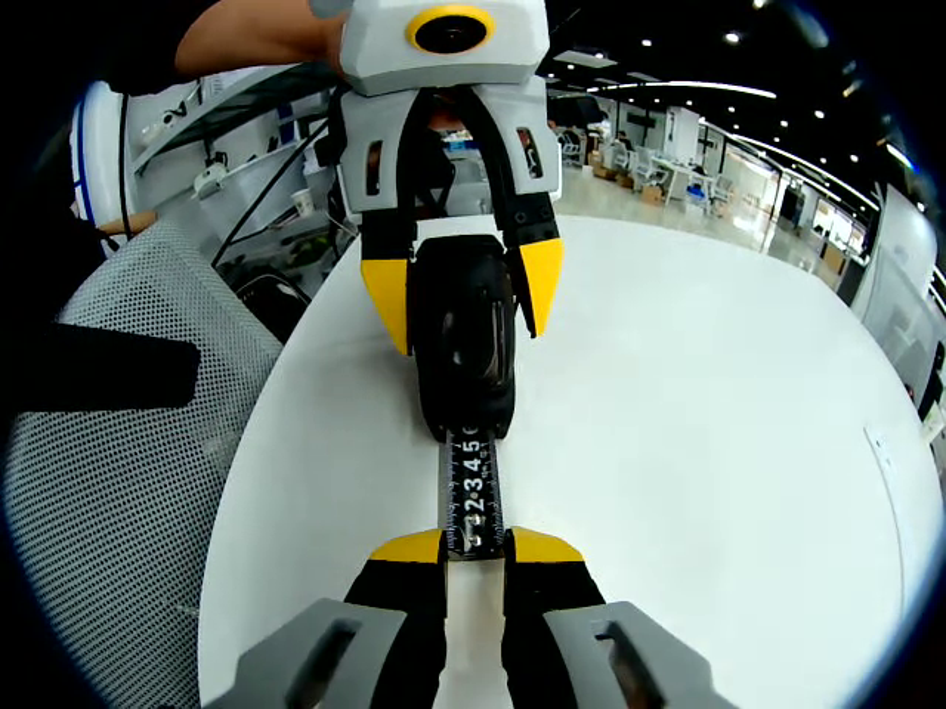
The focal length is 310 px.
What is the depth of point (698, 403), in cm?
17.0
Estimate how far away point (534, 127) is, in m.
0.097
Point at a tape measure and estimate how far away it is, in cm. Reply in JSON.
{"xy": [475, 531], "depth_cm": 11.4}
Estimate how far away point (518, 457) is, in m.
0.156
